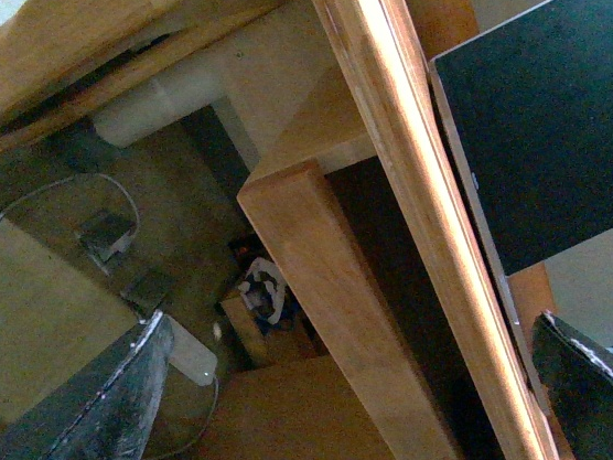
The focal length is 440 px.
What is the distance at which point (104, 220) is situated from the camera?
37.64 inches

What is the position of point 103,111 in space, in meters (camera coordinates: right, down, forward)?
(-0.401, -0.233, 0.874)

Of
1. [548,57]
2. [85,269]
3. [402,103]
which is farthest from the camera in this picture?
[85,269]

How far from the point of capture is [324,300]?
275mm

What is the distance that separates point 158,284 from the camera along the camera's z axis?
40.68 inches

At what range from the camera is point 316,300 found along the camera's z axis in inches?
10.87

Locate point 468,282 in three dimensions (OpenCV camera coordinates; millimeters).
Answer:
(89, 29, 240)

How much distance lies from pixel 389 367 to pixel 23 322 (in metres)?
0.710

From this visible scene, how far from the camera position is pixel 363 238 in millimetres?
271

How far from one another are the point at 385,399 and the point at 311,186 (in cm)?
17.1

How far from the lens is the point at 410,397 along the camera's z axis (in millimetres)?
306

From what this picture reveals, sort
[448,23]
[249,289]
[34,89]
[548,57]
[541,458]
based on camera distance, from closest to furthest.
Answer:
[34,89] < [541,458] < [548,57] < [448,23] < [249,289]

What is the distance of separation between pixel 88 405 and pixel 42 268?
2.826 feet

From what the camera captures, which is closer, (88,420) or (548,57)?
(88,420)

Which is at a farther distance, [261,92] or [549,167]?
[261,92]

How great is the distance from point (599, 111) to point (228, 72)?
0.545 m

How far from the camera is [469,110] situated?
1.562ft

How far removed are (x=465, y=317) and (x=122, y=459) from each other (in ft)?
0.700

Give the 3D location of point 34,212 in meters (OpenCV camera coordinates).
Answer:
(-0.504, -0.033, 0.820)

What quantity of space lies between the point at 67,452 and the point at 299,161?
20.4 cm

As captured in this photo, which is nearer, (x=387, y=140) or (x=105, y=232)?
(x=387, y=140)

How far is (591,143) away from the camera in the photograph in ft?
1.647

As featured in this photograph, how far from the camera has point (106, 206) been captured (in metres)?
0.975
